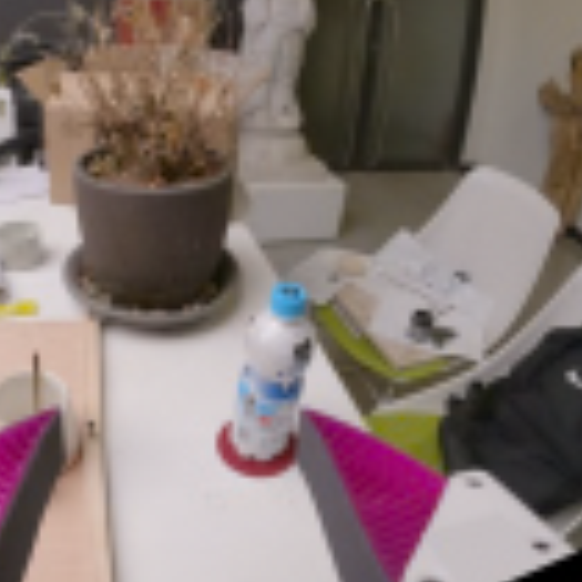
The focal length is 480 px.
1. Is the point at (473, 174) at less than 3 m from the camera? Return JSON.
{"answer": true}
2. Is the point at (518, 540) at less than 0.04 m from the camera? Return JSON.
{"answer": false}
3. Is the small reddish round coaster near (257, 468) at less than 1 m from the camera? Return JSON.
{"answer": true}
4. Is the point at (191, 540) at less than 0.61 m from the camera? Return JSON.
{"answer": true}
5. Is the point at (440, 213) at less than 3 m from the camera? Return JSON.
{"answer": true}
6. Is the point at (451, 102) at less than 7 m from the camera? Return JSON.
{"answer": true}
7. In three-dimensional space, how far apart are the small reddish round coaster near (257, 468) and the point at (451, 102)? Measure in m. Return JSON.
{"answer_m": 3.91}
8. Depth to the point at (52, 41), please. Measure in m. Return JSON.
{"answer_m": 2.05}
